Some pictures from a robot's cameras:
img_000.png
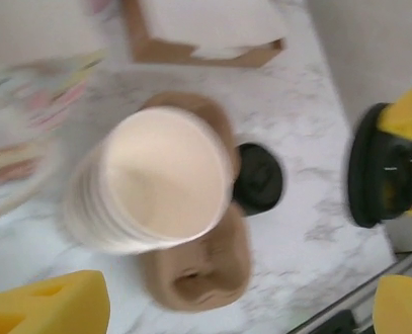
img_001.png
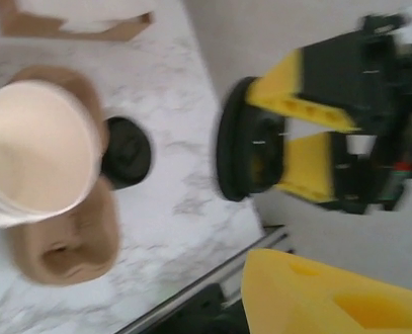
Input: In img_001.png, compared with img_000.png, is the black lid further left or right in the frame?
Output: left
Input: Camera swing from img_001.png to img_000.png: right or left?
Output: left
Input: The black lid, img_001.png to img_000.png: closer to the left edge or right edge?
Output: right edge
